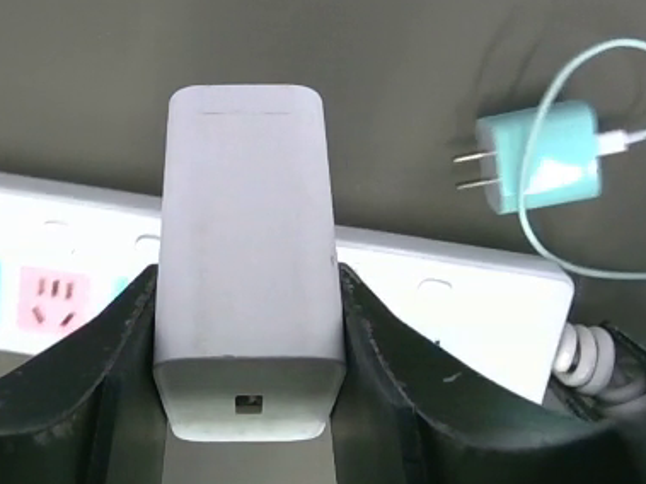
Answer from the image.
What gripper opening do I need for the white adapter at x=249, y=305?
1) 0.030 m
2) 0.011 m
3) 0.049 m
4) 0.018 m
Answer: 1)
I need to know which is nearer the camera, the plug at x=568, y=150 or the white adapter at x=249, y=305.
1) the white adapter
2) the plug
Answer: 1)
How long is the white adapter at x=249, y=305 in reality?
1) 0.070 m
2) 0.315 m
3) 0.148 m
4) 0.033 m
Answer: 1)
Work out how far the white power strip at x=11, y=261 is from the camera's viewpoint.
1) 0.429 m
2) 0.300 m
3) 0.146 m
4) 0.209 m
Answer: 2)
